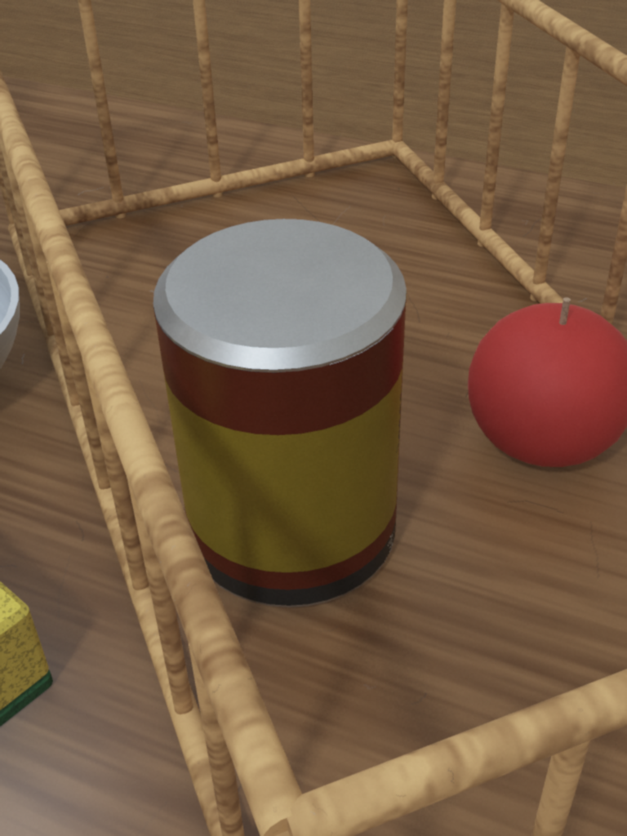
farther target (the can at (286, 405), the point at (561, 108)) ... The point at (561, 108)
measured depth of the point at (148, 343) ... 45.6 cm
estimated 3D distance, the point at (216, 693) to the can at (286, 405) ... 11.6 cm
farther target (the point at (216, 693), the point at (144, 771)) ... The point at (144, 771)
deeper of the point at (180, 47) and the point at (156, 371) ... The point at (180, 47)
range to the point at (522, 29) ... 289.8 cm
